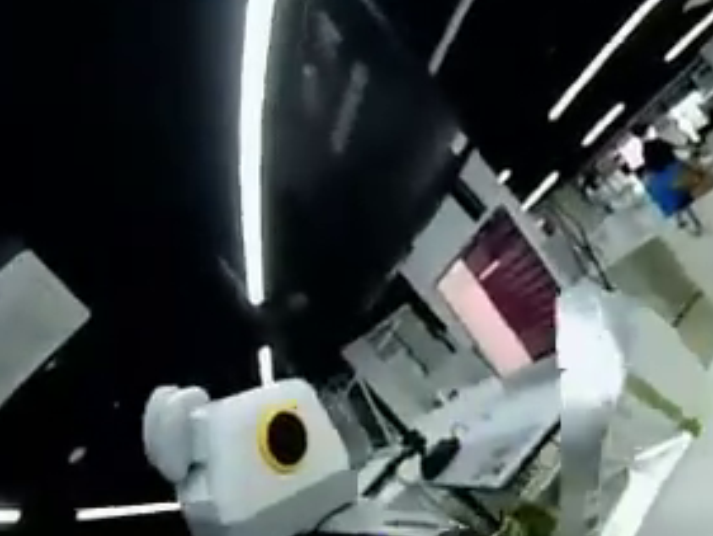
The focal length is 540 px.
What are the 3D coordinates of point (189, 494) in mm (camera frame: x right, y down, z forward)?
(-81, 94, 216)

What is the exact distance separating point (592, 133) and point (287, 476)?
5504 mm

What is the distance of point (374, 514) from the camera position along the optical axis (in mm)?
231

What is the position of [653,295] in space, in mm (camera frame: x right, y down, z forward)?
(2048, 182, 3300)

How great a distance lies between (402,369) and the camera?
5.17 m

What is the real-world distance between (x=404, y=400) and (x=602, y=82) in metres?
3.79

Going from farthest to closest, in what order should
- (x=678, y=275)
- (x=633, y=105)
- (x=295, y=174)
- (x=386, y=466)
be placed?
(x=633, y=105) > (x=678, y=275) > (x=386, y=466) > (x=295, y=174)

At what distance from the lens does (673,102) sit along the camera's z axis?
447.1 centimetres

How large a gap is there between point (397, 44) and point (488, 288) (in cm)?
41.8

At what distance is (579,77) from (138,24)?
13.808ft

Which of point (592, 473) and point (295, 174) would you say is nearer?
point (592, 473)

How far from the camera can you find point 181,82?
8.053ft

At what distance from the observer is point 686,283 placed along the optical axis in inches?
121.65

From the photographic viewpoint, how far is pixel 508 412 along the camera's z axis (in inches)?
30.71

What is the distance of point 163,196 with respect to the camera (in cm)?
308.8

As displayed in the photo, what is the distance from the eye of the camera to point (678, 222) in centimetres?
259.4

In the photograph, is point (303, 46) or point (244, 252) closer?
point (303, 46)

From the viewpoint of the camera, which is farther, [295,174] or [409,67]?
[295,174]

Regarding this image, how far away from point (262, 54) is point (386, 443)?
1.68 metres

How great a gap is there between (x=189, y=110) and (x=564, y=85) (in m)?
3.74

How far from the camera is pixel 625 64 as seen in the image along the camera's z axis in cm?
465.0

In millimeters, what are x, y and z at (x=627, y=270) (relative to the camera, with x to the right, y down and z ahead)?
(1861, 3, 3349)

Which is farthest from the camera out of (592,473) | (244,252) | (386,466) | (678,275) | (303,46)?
(244,252)
